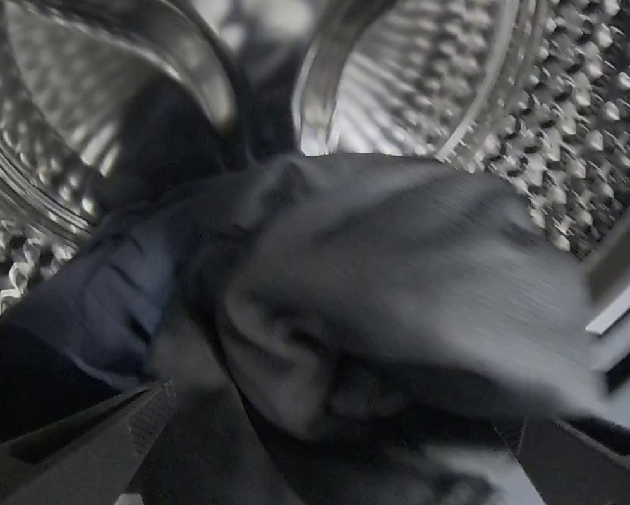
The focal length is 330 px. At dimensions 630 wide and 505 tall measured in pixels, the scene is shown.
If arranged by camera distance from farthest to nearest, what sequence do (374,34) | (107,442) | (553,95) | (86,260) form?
(553,95), (374,34), (86,260), (107,442)

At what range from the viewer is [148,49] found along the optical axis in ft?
0.57

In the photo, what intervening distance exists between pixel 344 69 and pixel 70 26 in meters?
0.20

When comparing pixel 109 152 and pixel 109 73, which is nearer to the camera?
pixel 109 73

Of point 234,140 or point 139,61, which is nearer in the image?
point 139,61

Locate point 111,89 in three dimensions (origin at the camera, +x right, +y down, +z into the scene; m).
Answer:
(-0.147, -0.113, 0.195)

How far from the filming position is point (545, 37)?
22.1 cm

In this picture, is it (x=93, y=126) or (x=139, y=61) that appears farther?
(x=93, y=126)

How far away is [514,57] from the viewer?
0.25 m

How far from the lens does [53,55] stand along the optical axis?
0.17 meters

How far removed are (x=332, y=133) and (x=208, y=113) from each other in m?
0.10

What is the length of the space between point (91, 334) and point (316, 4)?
0.751ft

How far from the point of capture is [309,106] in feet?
0.73

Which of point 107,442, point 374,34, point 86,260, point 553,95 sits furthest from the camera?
point 553,95

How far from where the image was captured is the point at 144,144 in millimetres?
228

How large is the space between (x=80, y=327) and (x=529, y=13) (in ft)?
1.36

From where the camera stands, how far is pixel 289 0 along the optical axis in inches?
6.69

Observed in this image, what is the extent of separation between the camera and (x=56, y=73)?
174mm

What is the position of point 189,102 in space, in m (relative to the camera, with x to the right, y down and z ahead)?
(-0.089, -0.104, 0.208)

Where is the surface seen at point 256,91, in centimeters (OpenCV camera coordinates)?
(-4.1, -10.9, 20.5)

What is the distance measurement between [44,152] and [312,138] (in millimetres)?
215

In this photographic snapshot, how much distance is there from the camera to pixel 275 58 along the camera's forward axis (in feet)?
0.64
